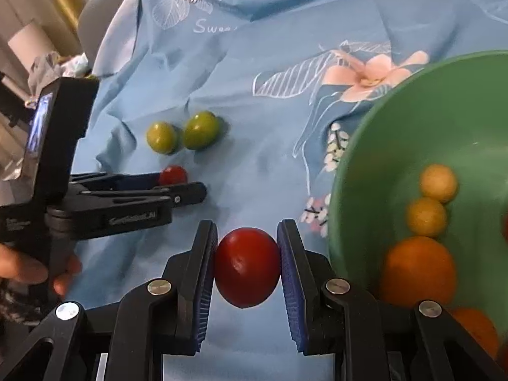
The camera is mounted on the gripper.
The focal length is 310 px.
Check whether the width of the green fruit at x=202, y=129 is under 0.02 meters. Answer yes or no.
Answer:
No
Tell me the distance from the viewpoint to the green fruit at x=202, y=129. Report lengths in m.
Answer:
0.315 meters or so.
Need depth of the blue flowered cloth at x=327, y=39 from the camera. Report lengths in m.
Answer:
That's 0.380 meters.
